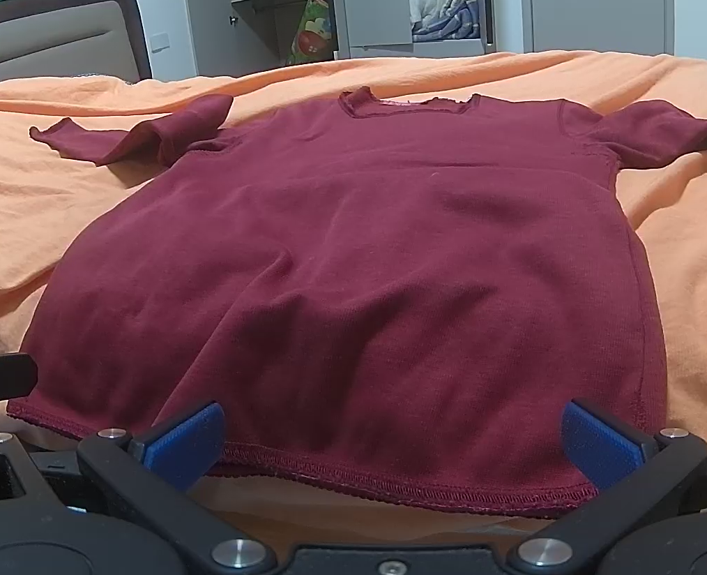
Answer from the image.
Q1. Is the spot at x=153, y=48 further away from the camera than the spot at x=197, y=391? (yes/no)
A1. Yes.

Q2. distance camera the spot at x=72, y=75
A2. Roughly 5.9 ft.

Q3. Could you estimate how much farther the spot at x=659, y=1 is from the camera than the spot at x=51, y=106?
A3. About 4.9 ft further away.

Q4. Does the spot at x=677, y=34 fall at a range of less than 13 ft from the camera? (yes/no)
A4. Yes.

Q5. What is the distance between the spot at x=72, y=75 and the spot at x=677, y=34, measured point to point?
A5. It comes to 10.1 ft.

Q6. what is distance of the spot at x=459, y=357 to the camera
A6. That's 0.8 ft.

